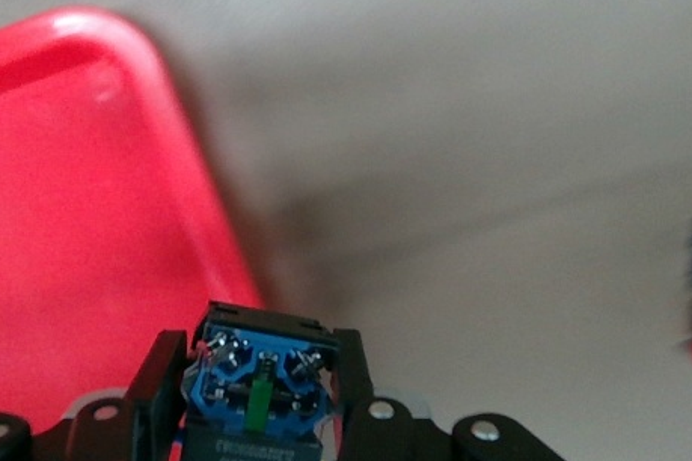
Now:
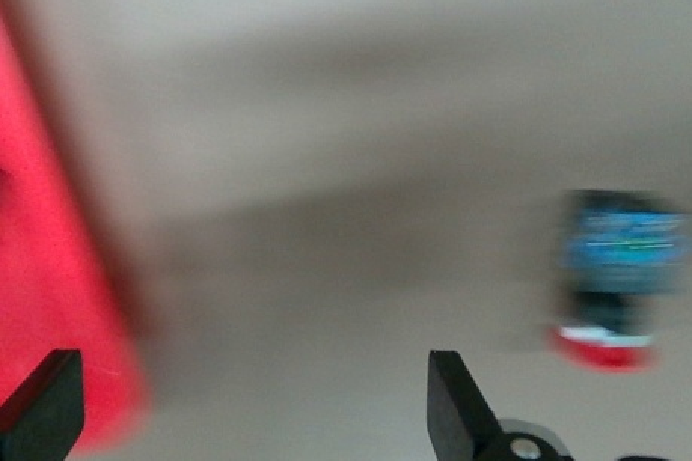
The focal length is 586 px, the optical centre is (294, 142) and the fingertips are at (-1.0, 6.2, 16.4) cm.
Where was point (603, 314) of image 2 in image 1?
out of view
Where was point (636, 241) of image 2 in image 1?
out of view
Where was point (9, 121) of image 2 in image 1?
[190, 178]
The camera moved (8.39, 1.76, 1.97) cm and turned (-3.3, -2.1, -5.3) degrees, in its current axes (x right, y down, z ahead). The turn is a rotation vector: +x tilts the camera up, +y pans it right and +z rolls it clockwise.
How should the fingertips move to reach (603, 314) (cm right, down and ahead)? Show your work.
In image 1: out of view, so can't triangulate
Depth: about 25.9 cm
Right of the camera: about 13.8 cm
Down from the camera: about 7.7 cm
From the fingertips = (right, down, depth) - fingertips = (13.8, 7.7, 25.9) - (-1.0, 6.2, 16.4) = (14.8, 1.5, 9.5) cm
Would closing now pinch that exact spot? no
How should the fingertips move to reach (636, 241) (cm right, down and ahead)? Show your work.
In image 1: out of view, so can't triangulate
Depth: about 24.9 cm
Right of the camera: about 14.7 cm
Down from the camera: about 4.3 cm
From the fingertips = (right, down, depth) - fingertips = (14.7, 4.3, 24.9) - (-1.0, 6.2, 16.4) = (15.7, -1.9, 8.5) cm
Would closing now pinch that exact spot? no
